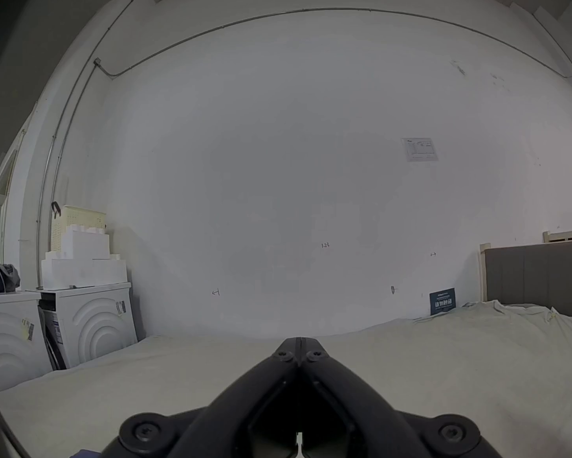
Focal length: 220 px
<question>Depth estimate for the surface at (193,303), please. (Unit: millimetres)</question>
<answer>1226</answer>
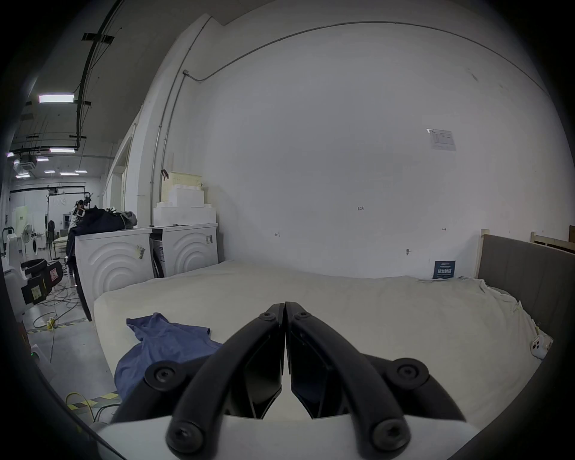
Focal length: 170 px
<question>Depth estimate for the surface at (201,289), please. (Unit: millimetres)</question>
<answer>828</answer>
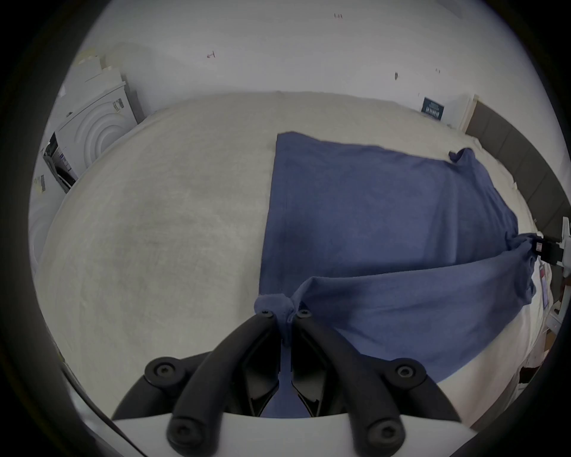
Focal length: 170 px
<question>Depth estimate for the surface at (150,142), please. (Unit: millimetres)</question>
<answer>350</answer>
